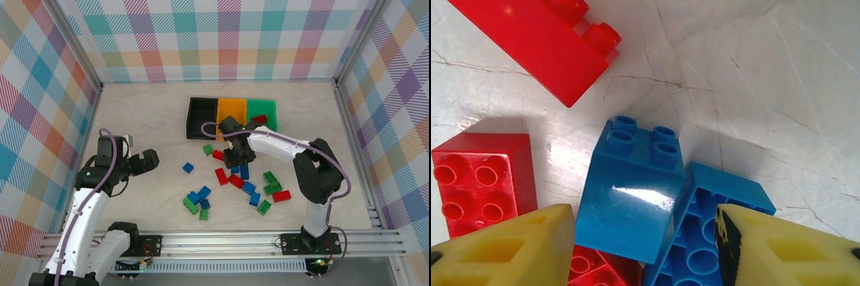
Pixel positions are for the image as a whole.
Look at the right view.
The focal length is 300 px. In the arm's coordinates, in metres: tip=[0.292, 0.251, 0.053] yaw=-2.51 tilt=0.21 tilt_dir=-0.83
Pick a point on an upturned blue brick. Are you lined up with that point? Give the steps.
Upturned blue brick: pixel (708, 228)
Where the gripper would land: (644, 207)
Offset right in the picture ≈ 0.024 m
Offset up in the picture ≈ -0.016 m
Picture right, in the arm's axes = (cos(yaw), sin(yaw)) = (cos(-2.51), sin(-2.51)) = (-0.807, -0.590)
Picture up, in the arm's axes = (-sin(yaw), cos(yaw)) = (0.590, -0.807)
Move = offset right * picture right + offset up * picture up = 0.024 * (-0.807, -0.590) + (-0.016) * (0.590, -0.807) = (-0.029, -0.001) m
Target = tip + move = (0.292, 0.251) + (-0.029, -0.001) = (0.263, 0.250) m
Length of the move = sqrt((-0.029)^2 + (-0.001)^2) = 0.029 m
Lined up (within 0.02 m)? 0.029 >= 0.02, so no
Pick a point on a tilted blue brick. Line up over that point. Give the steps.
Tilted blue brick: pixel (628, 201)
Where the gripper would land: (644, 207)
Offset right in the picture ≈ -0.006 m
Offset up in the picture ≈ 0.002 m
Picture right, in the arm's axes = (cos(yaw), sin(yaw)) = (cos(-2.51), sin(-2.51)) = (-0.807, -0.590)
Picture up, in the arm's axes = (-sin(yaw), cos(yaw)) = (0.590, -0.807)
Move = offset right * picture right + offset up * picture up = -0.006 * (-0.807, -0.590) + 0.002 * (0.590, -0.807) = (0.006, 0.002) m
Target = tip + move = (0.292, 0.251) + (0.006, 0.002) = (0.298, 0.253) m
Length of the move = sqrt(0.006^2 + 0.002^2) = 0.006 m
Lined up before the move (within 0.02 m)? 0.006 < 0.02, so yes
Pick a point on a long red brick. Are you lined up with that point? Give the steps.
Long red brick: pixel (512, 7)
Where the gripper would land: (644, 207)
Offset right in the picture ≈ -0.038 m
Offset up in the picture ≈ 0.064 m
Picture right, in the arm's axes = (cos(yaw), sin(yaw)) = (cos(-2.51), sin(-2.51)) = (-0.807, -0.590)
Picture up, in the arm's axes = (-sin(yaw), cos(yaw)) = (0.590, -0.807)
Move = offset right * picture right + offset up * picture up = -0.038 * (-0.807, -0.590) + 0.064 * (0.590, -0.807) = (0.068, -0.029) m
Target = tip + move = (0.292, 0.251) + (0.068, -0.029) = (0.360, 0.222) m
Length of the move = sqrt(0.068^2 + (-0.029)^2) = 0.074 m
Lined up (within 0.02 m)? 0.074 >= 0.02, so no
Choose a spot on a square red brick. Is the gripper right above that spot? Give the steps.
Square red brick: pixel (474, 181)
Where the gripper would land: (644, 207)
Offset right in the picture ≈ -0.067 m
Offset up in the picture ≈ 0.000 m
Picture right, in the arm's axes = (cos(yaw), sin(yaw)) = (cos(-2.51), sin(-2.51)) = (-0.807, -0.590)
Picture up, in the arm's axes = (-sin(yaw), cos(yaw)) = (0.590, -0.807)
Move = offset right * picture right + offset up * picture up = -0.067 * (-0.807, -0.590) + 0.000 * (0.590, -0.807) = (0.054, 0.040) m
Target = tip + move = (0.292, 0.251) + (0.054, 0.040) = (0.346, 0.291) m
Length of the move = sqrt(0.054^2 + 0.040^2) = 0.067 m
Lined up (within 0.02 m)? 0.067 >= 0.02, so no
